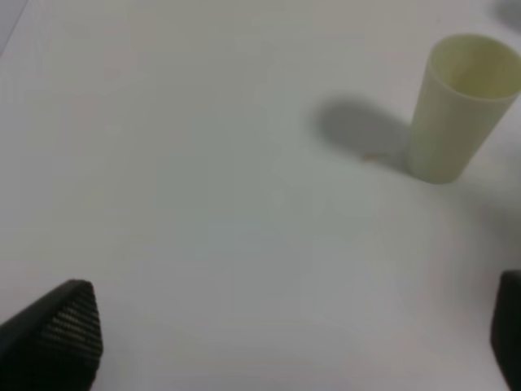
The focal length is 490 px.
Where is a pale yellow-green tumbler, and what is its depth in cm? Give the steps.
Pixel: (470, 85)
Edges: (445, 183), (484, 36)
Span in the image = sqrt((484 - 445)^2 + (183 - 36)^2) = 152 px
True span ≈ 11.6 cm
Distance = focal length * true span / span in the image = 490 * 11.6 / 152 = 37.4 cm
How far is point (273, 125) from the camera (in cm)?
44.9
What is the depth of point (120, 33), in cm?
53.6
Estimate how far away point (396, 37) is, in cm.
53.5
